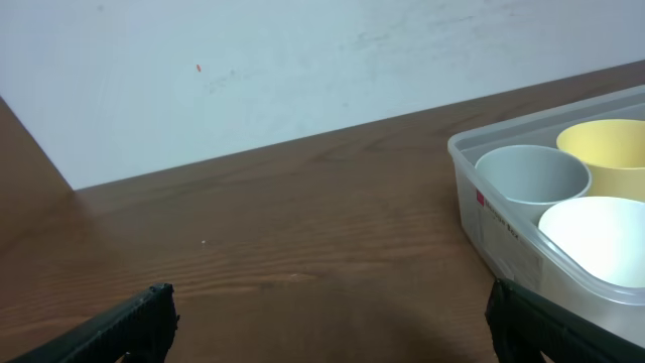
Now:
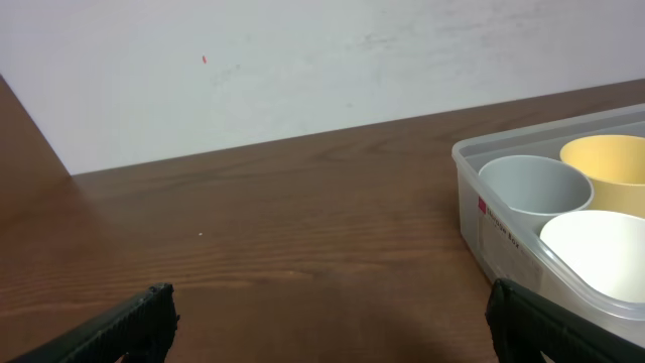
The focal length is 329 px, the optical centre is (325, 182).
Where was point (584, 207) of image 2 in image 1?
[582, 193]
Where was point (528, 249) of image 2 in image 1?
[527, 239]
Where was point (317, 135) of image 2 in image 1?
[316, 136]
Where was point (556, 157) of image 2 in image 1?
[553, 145]
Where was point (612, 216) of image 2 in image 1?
[610, 201]
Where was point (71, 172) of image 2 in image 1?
[73, 187]
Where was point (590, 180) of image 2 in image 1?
[587, 167]
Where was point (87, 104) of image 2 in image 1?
[85, 119]
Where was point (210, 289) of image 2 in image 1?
[215, 296]
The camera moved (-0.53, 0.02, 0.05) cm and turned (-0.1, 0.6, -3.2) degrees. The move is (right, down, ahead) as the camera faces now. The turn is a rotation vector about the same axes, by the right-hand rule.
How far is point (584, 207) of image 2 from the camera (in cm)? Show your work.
In image 1: (582, 193)
Lens distortion: small
With the camera's turn undone = (582, 193) rotated by (0.1, -0.6, 3.2) degrees = (575, 206)
Shift in x = 575 - 584 = -9 px, too small to triangulate
Estimated depth: about 21.4 cm
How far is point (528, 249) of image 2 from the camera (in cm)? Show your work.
In image 1: (527, 239)
Lens distortion: small
With the camera's turn undone = (527, 239) rotated by (0.1, -0.6, 3.2) degrees = (519, 249)
Shift in x = 519 - 528 = -9 px, too small to triangulate
Estimated depth: about 18.8 cm
